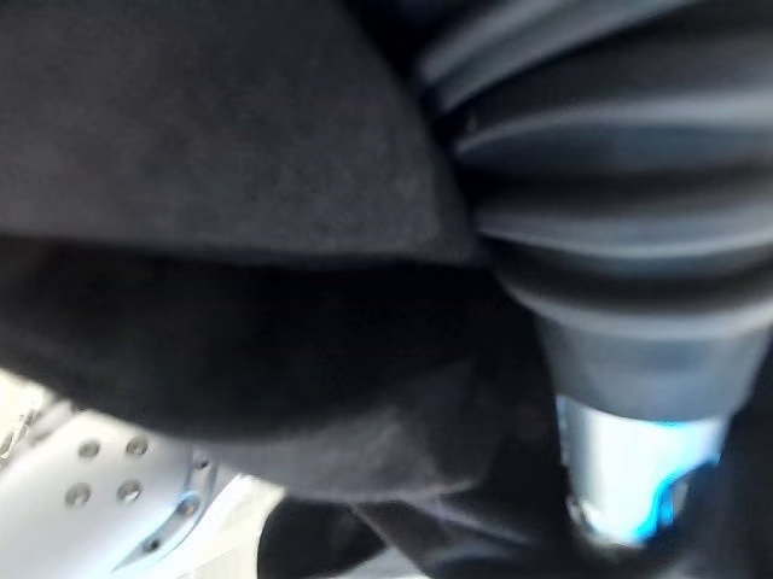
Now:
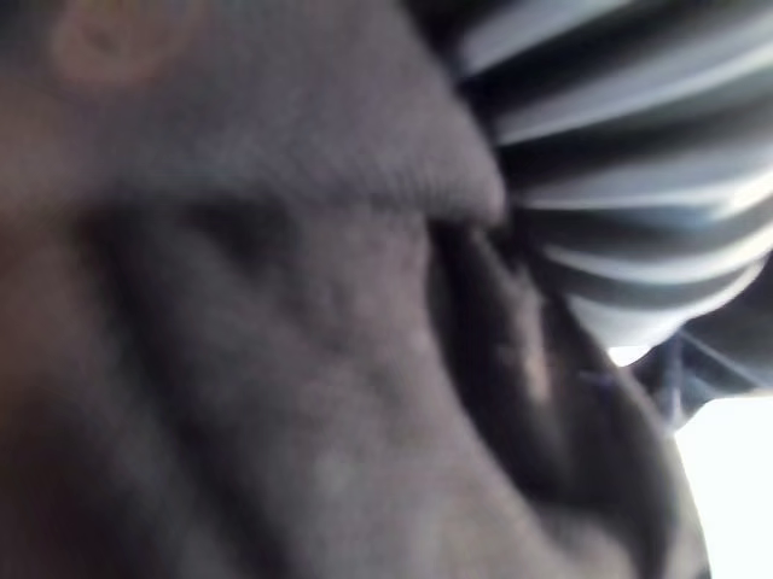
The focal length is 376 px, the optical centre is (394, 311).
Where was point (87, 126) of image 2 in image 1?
out of view
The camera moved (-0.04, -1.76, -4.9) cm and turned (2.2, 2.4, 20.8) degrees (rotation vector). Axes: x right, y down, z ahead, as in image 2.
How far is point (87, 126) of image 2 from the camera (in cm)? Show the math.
Match in image 1: out of view, so can't triangulate
Depth ≈ 4.4 cm
